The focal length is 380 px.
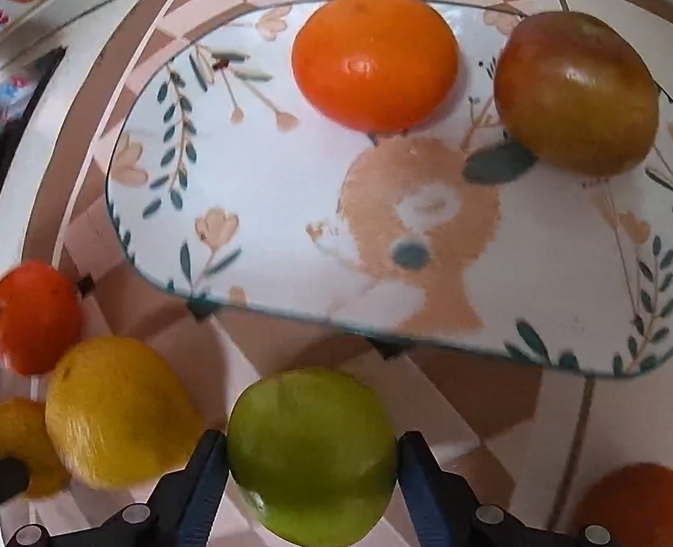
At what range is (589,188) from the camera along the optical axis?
0.133m

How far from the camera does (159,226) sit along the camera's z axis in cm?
15.7

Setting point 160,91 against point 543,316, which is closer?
point 543,316

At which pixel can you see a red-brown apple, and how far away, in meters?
(575, 92), 0.094 meters

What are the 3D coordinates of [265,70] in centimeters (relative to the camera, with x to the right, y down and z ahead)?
(-3.4, -10.7, 17.8)

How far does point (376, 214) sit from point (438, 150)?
0.039 m

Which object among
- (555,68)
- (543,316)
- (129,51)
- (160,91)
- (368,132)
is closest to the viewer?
(555,68)

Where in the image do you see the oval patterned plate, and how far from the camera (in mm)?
(252, 216), 158 mm

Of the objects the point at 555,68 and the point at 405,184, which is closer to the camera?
the point at 555,68

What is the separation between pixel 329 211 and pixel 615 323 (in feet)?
0.386

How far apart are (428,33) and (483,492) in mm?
168

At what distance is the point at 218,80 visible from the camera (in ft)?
0.588

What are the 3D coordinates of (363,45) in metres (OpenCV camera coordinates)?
(0.010, -0.078, 0.114)

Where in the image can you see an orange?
[637,521]

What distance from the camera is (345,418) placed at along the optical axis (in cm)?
9.7

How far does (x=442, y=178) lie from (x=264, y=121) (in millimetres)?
86

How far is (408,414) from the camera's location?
135 millimetres

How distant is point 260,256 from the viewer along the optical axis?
0.491 ft

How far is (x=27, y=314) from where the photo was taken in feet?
0.462

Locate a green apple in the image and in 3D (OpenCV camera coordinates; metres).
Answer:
(311, 455), at (-0.006, 0.047, 0.091)

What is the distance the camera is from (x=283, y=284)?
13.7 centimetres
